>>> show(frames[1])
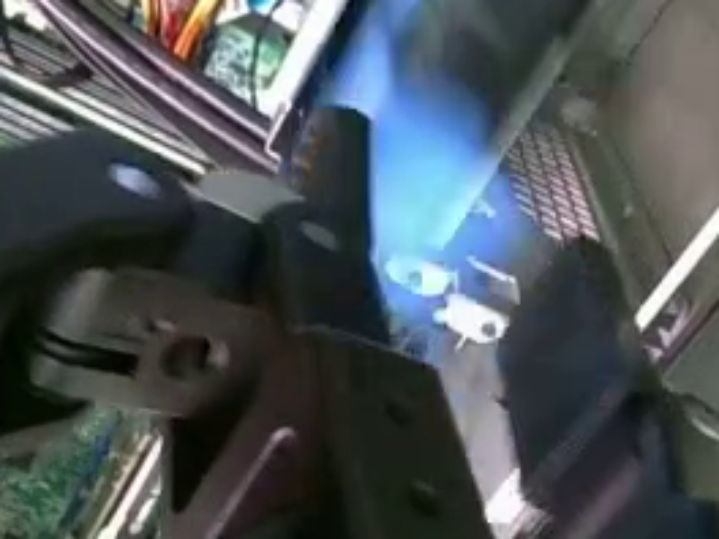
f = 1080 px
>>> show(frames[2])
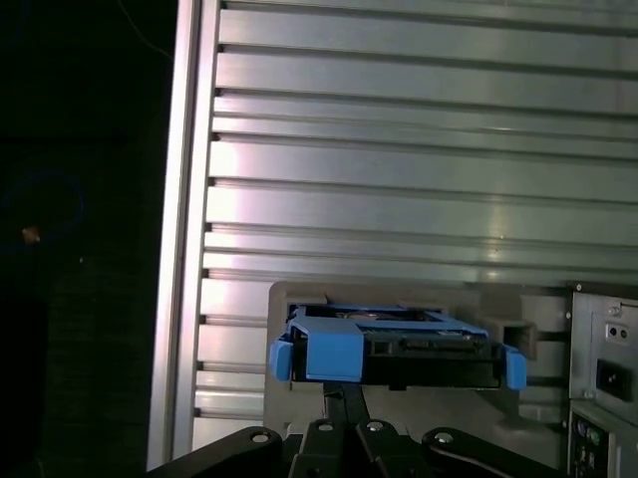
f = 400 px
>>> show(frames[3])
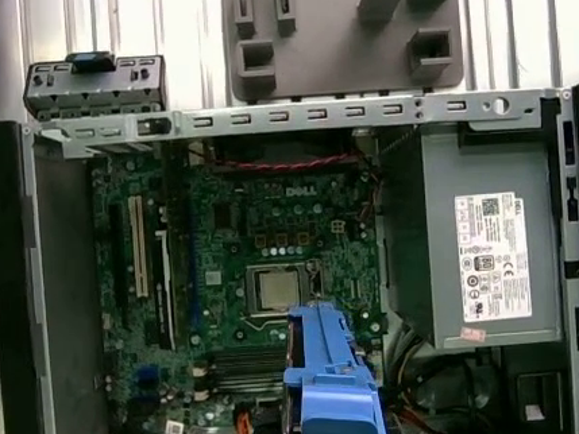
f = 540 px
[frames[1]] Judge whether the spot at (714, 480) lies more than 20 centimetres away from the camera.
Nope
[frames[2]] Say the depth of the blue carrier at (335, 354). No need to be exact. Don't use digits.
Eighteen centimetres
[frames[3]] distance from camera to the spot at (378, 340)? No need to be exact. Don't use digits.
Forty-six centimetres
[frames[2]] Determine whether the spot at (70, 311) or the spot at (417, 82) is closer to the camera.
The spot at (417, 82)
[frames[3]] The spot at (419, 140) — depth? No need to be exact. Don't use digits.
Thirty-three centimetres
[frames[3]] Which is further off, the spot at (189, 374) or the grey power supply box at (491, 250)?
The spot at (189, 374)
